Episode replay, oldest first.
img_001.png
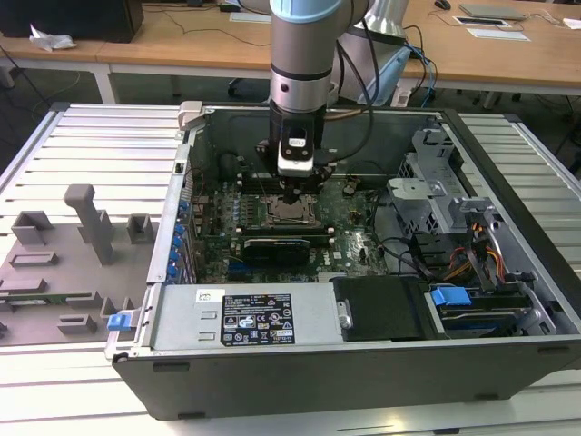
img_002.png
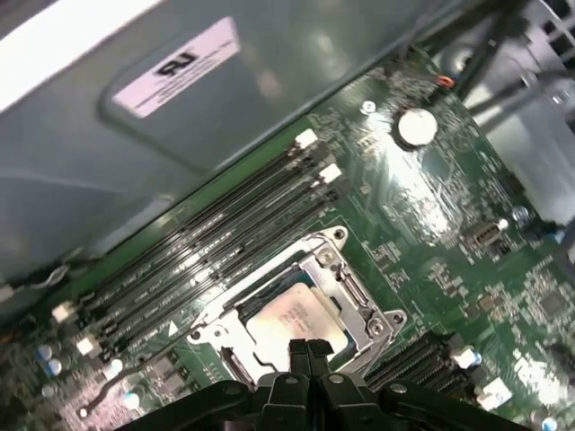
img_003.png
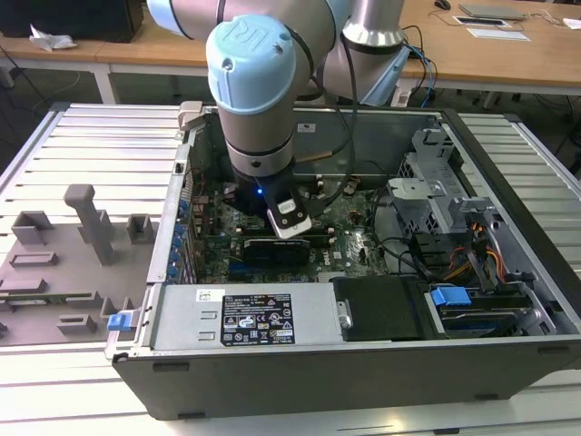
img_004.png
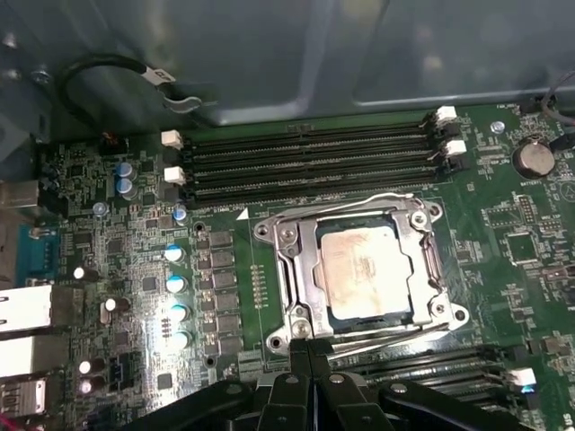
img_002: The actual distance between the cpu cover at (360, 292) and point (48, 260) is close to 14.9 cm.
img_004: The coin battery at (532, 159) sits 20.0 cm from the camera.
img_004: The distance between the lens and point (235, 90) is 18.0 cm.
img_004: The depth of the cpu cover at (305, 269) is 17.6 cm.
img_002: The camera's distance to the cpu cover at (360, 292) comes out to 18.7 cm.
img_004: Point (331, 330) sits 17.0 cm from the camera.
